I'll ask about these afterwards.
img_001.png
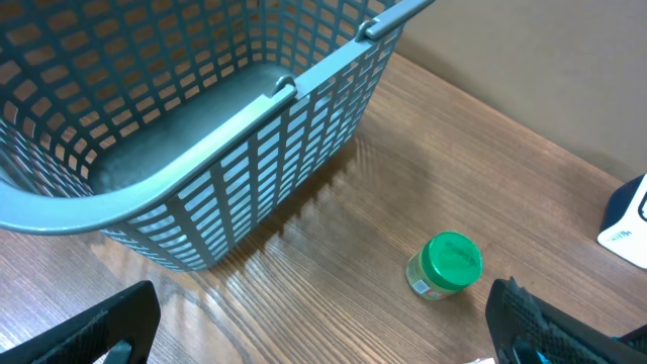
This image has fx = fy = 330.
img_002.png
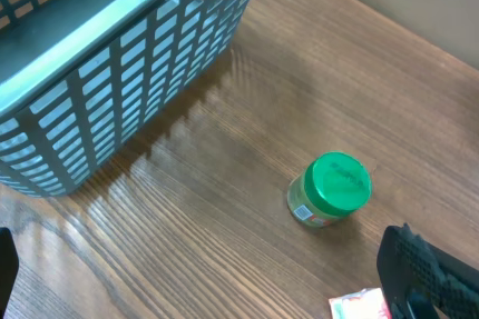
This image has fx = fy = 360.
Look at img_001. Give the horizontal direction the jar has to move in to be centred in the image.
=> left
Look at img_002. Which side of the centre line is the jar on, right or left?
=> right
